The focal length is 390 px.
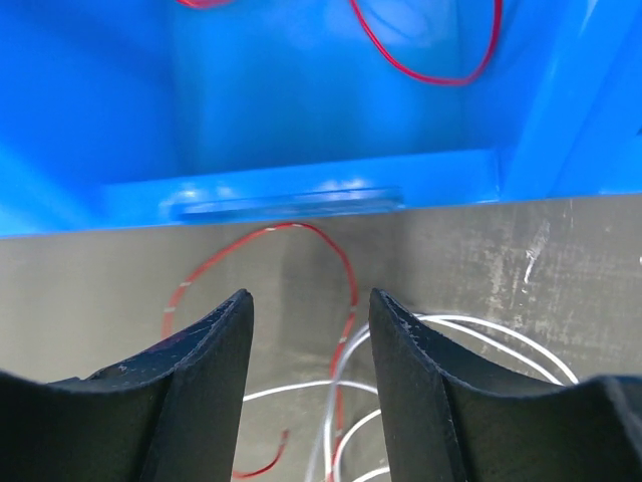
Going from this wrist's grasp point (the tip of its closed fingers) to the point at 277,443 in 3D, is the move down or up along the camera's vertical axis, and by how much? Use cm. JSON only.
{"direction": "down", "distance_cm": 7.6}

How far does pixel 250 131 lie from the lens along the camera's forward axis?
6.95 inches

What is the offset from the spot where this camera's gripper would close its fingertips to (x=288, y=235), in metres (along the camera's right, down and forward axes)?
(-0.011, -0.024, 0.033)

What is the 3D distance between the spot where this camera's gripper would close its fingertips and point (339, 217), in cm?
4.4

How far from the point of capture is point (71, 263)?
0.206 metres

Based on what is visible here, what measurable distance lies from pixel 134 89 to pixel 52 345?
149mm

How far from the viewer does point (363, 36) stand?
0.165 m

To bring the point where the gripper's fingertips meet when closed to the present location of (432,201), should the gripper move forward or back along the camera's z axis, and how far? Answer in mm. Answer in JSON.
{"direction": "back", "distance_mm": 36}

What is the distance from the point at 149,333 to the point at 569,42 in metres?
0.202

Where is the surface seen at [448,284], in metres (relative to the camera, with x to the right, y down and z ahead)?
(0.055, 0.017, 0.169)

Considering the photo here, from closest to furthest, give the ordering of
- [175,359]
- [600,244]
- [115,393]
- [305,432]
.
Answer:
[115,393] < [175,359] < [600,244] < [305,432]

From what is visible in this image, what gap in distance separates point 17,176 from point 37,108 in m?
0.020

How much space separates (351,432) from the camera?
0.181m

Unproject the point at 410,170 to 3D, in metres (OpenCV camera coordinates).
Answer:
(0.026, -0.021, 0.112)

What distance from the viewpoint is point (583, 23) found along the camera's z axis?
0.207 ft

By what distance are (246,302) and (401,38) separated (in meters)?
0.124

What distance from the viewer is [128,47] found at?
152 millimetres

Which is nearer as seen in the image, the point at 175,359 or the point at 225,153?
the point at 175,359

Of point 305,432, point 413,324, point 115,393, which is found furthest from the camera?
point 305,432

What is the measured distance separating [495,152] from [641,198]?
0.294 feet

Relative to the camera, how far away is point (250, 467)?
0.193 m

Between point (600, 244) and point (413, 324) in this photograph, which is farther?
point (600, 244)

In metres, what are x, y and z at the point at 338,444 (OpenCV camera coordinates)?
(0.008, 0.094, 0.183)

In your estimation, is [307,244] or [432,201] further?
[307,244]

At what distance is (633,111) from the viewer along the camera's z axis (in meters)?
0.079

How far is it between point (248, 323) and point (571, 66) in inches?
4.42

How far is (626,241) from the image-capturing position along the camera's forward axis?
0.154 m
